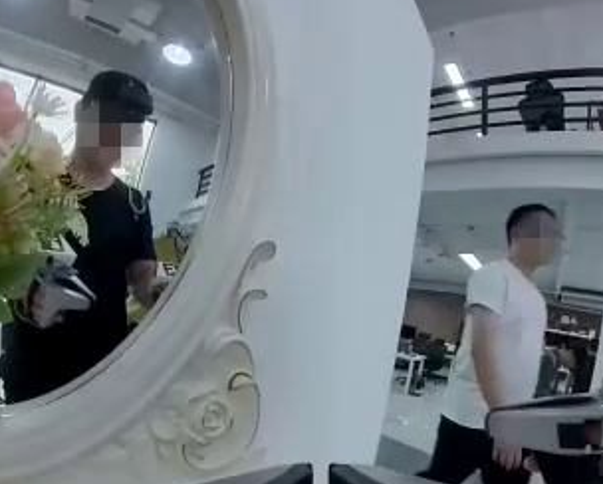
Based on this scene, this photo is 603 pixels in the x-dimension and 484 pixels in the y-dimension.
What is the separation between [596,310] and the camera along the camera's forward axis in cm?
386.2

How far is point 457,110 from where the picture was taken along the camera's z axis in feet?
10.492

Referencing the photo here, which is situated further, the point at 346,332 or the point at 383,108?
the point at 383,108

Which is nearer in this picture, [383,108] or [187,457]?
[187,457]

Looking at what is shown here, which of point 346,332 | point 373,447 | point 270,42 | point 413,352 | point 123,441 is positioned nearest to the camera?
point 123,441

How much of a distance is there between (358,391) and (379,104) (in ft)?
2.135

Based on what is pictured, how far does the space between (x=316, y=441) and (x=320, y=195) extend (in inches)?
18.07

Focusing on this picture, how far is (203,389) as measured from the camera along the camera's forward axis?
1.023 ft

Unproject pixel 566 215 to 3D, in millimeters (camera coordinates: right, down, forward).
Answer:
(2679, -425, 2490)

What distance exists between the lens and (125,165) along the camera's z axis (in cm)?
30.5

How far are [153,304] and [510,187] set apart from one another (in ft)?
9.631

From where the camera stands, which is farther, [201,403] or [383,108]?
[383,108]

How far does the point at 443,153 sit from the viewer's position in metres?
2.854

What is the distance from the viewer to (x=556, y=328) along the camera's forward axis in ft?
14.058

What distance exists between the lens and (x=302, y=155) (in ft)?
1.557

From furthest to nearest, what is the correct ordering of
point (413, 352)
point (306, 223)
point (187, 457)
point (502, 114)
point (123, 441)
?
point (413, 352) → point (502, 114) → point (306, 223) → point (187, 457) → point (123, 441)

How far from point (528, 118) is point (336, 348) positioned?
3655mm

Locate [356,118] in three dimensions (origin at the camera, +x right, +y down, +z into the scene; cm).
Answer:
(10.2, -24.5, 58.5)

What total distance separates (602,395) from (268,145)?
436 mm

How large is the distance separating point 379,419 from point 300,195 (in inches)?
24.50

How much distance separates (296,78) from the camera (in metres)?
0.462

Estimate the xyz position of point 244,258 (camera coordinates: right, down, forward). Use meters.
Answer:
(-0.067, 0.019, 0.357)

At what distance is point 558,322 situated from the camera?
4.288 meters
